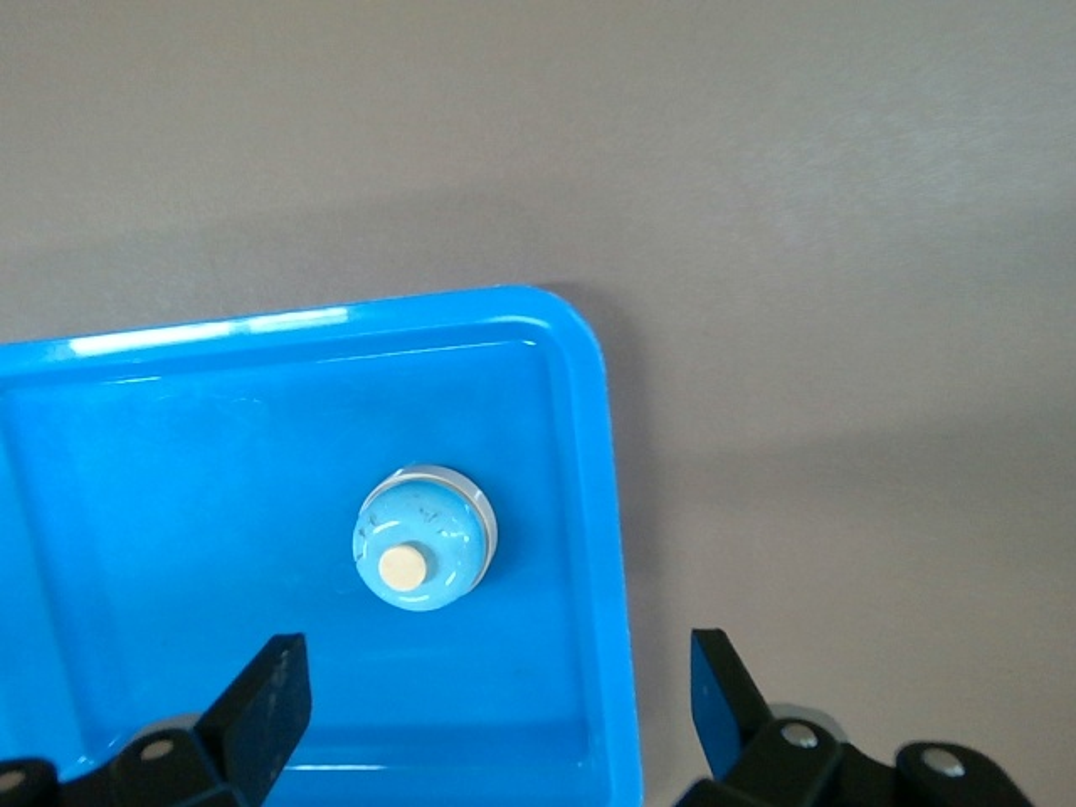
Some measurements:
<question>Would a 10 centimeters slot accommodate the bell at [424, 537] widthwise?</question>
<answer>Yes.</answer>
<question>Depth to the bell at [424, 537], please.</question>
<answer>0.270 meters.</answer>
